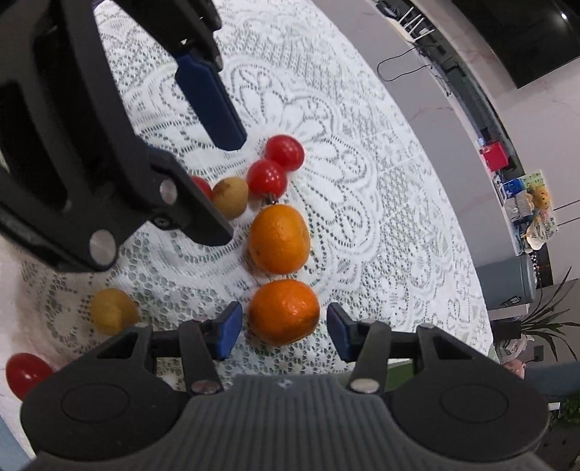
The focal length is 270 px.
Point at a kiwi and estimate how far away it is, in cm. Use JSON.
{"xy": [230, 192], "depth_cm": 16.5}
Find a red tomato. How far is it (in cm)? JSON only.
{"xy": [282, 149], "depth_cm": 19.9}
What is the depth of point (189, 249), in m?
0.17
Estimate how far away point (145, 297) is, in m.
0.14
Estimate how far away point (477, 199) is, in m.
1.16
